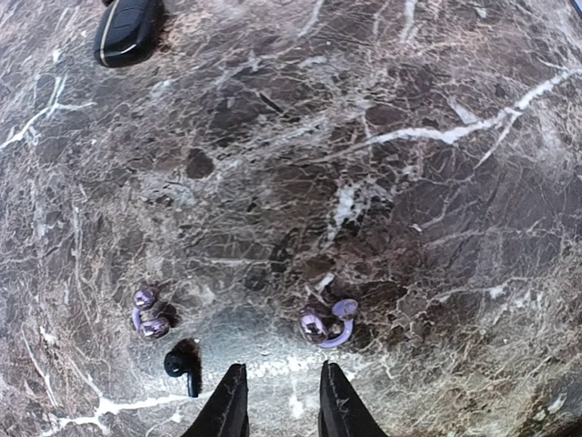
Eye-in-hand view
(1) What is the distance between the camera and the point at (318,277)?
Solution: about 14.9 centimeters
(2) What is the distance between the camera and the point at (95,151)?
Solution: about 16.9 centimeters
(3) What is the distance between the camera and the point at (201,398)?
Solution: about 15.8 centimeters
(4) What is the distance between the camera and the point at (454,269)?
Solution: about 13.9 centimeters
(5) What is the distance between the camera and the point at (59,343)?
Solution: about 17.4 centimeters
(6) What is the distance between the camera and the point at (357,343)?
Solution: about 14.6 centimeters
